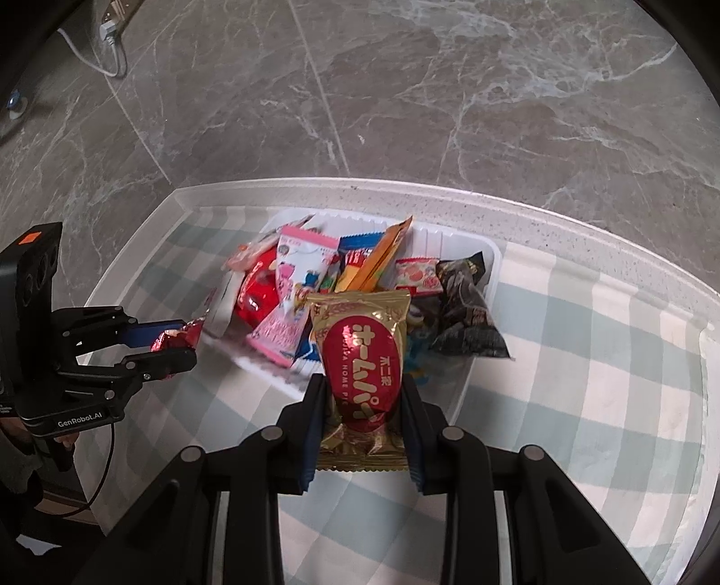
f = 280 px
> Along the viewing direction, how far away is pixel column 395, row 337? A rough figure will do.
It's roughly 110 mm from the lens.
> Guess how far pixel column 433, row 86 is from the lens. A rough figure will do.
Roughly 156 mm from the viewpoint.
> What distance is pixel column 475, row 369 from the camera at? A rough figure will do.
It's about 200 mm away.
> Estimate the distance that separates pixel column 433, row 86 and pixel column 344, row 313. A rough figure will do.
That's roughly 192 mm.
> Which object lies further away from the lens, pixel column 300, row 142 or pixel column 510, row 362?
Pixel column 300, row 142 lies farther out.
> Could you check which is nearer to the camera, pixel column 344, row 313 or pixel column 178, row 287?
That's pixel column 344, row 313.
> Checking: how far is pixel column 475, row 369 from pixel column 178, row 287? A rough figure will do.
I'd say 401 mm.
